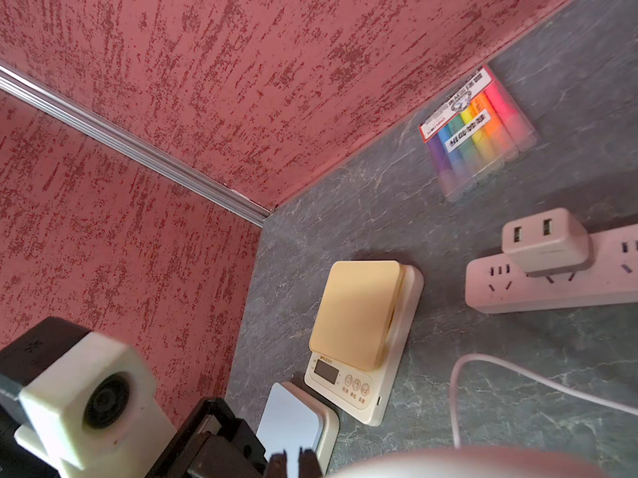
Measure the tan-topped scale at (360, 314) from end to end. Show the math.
True size: about 17.4 cm
Edges: (338, 405), (382, 260)
Apparent size = sqrt((382 - 338)^2 + (405 - 260)^2) = 152 px
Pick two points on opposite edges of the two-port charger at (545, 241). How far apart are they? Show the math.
True size: about 4.5 cm
Edges: (538, 214), (555, 273)
Apparent size = sqrt((555 - 538)^2 + (273 - 214)^2) = 61 px
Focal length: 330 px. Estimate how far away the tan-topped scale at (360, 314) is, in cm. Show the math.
Depth = focal length * true size / apparent size = 330 * 17.4 / 152 = 37.8 cm
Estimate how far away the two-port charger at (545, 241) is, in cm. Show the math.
Depth = focal length * true size / apparent size = 330 * 4.5 / 61 = 24.3 cm
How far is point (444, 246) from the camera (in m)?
0.37
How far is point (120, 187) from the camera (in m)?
0.70
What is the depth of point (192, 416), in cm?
18.0
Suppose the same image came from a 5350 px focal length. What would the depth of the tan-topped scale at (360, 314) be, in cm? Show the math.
Depth = focal length * true size / apparent size = 5350 * 17.4 / 152 = 612.4 cm
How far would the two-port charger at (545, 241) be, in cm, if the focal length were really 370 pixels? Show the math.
Depth = focal length * true size / apparent size = 370 * 4.5 / 61 = 27.3 cm
